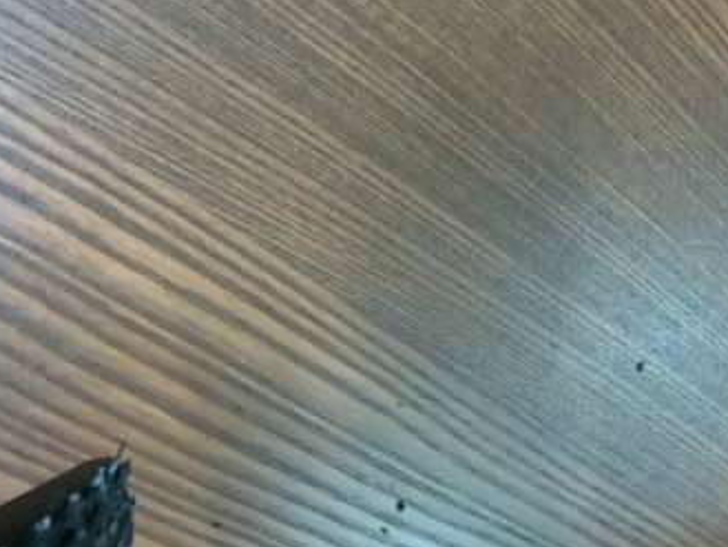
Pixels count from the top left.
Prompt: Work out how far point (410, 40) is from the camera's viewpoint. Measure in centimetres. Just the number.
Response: 18.0

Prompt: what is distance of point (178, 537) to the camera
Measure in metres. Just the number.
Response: 0.228

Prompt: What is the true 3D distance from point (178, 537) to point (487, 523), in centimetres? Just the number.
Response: 10.0

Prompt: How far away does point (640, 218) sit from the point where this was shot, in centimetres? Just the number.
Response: 21.0

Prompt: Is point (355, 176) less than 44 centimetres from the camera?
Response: yes

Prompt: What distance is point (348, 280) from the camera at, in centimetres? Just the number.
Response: 20.3

